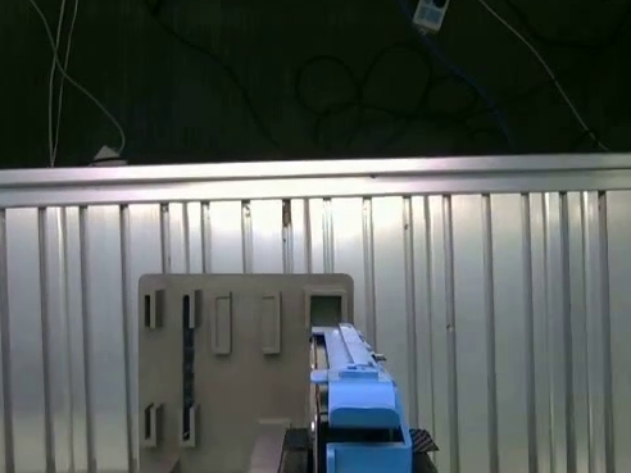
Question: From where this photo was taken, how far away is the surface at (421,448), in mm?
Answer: 138 millimeters

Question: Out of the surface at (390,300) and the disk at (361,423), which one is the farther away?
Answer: The surface at (390,300)

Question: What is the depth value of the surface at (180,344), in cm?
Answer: 48.7 centimeters

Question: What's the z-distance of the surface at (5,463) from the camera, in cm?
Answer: 48.9 centimeters

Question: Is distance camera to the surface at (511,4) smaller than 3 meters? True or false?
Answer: True

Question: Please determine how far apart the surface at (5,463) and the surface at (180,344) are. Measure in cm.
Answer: 21.2 centimeters

